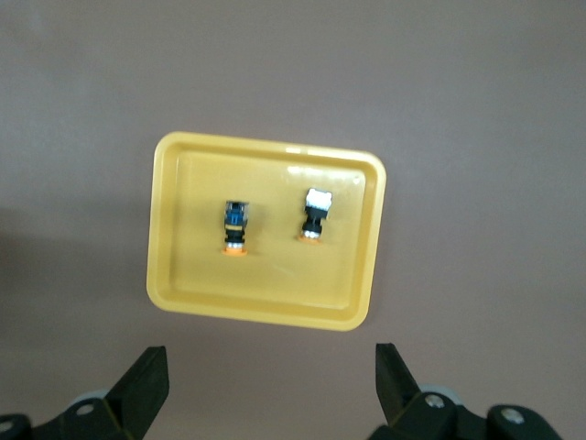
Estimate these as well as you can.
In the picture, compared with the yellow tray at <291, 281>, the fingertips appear lower.
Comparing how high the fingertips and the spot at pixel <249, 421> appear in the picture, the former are higher.
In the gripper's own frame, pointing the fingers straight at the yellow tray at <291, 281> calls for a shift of 0.4 in to the right and 3.0 in down.
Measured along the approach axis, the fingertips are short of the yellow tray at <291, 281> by 14.9 in.
